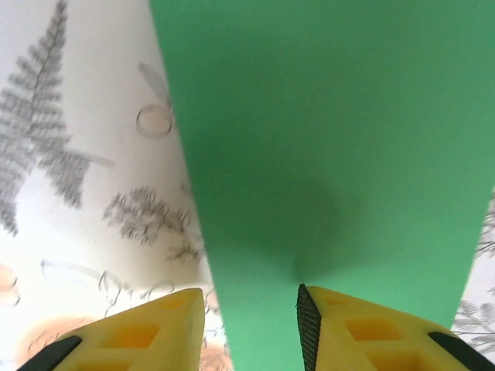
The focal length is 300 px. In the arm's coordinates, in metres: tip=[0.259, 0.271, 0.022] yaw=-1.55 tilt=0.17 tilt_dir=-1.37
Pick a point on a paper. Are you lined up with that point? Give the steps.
Paper: pixel (100, 231)
Spot straight below the gripper: (248, 278)
Offset right in the image: about -0.044 m
Offset up in the image: about 0.023 m
Image right, in the arm's axes = (cos(yaw), sin(yaw)) = (cos(-1.55), sin(-1.55)) = (0.021, -1.000)
Image up, in the arm's axes = (-sin(yaw), cos(yaw)) = (1.000, 0.021)
Move = offset right * image right + offset up * image up = -0.044 * (0.021, -1.000) + 0.023 * (1.000, 0.021) = (0.022, 0.044) m
New position = tip + move = (0.259, 0.271) + (0.022, 0.044) = (0.281, 0.315) m
Length of the move = sqrt(0.022^2 + 0.044^2) = 0.049 m
Lined up (within 0.02 m)? 0.049 >= 0.02, so no
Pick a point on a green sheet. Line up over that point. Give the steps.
Green sheet: pixel (336, 119)
Spot straight below the gripper: (248, 278)
Offset right in the image: about 0.025 m
Offset up in the image: about 0.052 m
Image right, in the arm's axes = (cos(yaw), sin(yaw)) = (cos(-1.55), sin(-1.55)) = (0.021, -1.000)
Image up, in the arm's axes = (-sin(yaw), cos(yaw)) = (1.000, 0.021)
Move = offset right * image right + offset up * image up = 0.025 * (0.021, -1.000) + 0.052 * (1.000, 0.021) = (0.053, -0.024) m
New position = tip + move = (0.259, 0.271) + (0.053, -0.024) = (0.312, 0.247) m
Length of the move = sqrt(0.053^2 + (-0.024)^2) = 0.058 m
Lined up to begin with (within 0.02 m)? 0.058 >= 0.02, so no
